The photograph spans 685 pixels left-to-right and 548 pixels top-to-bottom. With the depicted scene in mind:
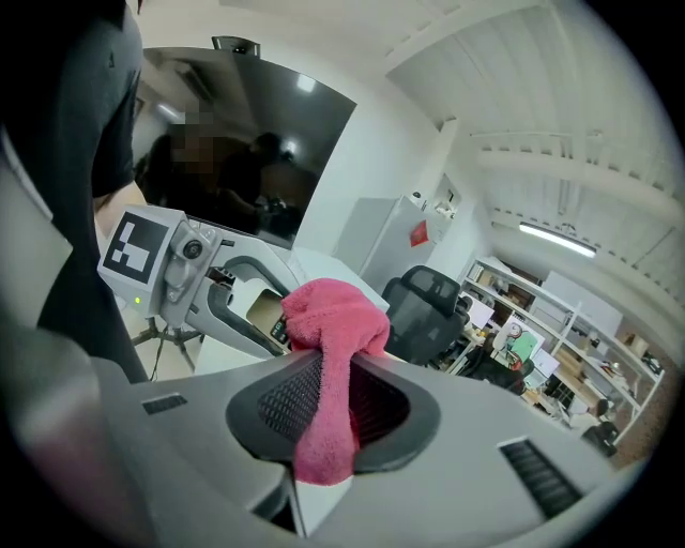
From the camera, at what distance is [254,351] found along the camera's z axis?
12.9 cm

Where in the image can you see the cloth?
[333,321]

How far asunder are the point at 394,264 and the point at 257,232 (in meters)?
0.82

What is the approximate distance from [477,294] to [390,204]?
9.544ft

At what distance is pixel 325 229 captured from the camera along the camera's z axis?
1.34m

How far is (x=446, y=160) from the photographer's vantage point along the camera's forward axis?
4.039ft

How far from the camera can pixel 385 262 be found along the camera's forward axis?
1.00 meters

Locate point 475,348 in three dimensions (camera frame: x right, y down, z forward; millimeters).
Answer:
(1405, 794, 1276)

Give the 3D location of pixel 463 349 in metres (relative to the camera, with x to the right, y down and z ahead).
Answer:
(1.812, 1.135, 1.867)

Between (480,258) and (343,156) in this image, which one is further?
(480,258)

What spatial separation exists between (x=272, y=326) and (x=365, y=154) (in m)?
1.50

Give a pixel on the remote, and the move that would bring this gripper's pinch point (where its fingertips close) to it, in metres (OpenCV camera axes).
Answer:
[269,309], offset (-0.061, -0.015, 0.042)

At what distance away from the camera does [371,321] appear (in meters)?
0.11

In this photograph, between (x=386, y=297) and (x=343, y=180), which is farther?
(x=343, y=180)

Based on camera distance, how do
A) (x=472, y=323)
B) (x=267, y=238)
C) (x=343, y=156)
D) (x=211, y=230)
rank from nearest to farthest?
1. (x=211, y=230)
2. (x=267, y=238)
3. (x=343, y=156)
4. (x=472, y=323)

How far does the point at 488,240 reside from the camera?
253.2cm

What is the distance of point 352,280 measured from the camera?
0.62 metres

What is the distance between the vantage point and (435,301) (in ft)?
2.58

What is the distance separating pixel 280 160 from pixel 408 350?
3.527ft
